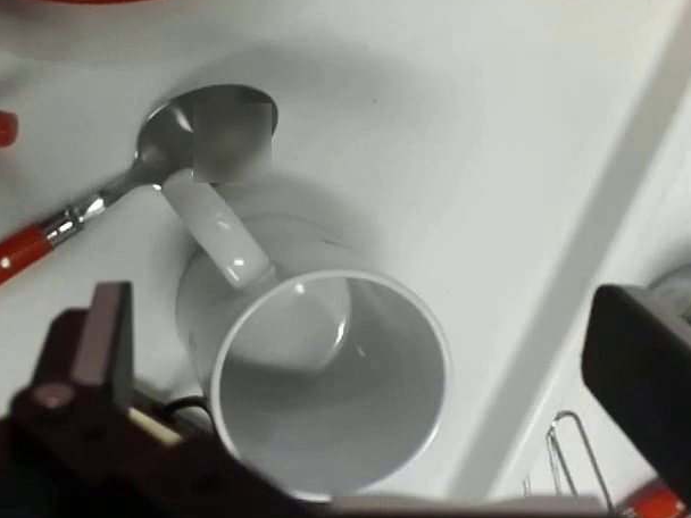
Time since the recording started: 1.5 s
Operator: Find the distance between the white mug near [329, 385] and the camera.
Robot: approx. 36.7 cm
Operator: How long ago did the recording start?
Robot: 1.5 seconds ago
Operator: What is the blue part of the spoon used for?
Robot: The spoon has no blue part; its handle is red and the rest is metal.
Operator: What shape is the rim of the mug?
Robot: Round, like a circle
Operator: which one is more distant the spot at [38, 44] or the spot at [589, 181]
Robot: the spot at [589, 181]
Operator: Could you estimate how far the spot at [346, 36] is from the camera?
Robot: approx. 35.5 cm
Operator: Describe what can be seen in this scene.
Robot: A white mug lies tipped on a pale surface with its open rim facing the camera, and a metal spoon with a red handle rests near it. Dark gripper parts show at the left and right edges. Some bent metal wire and a bit of something red are visible toward the lower right.
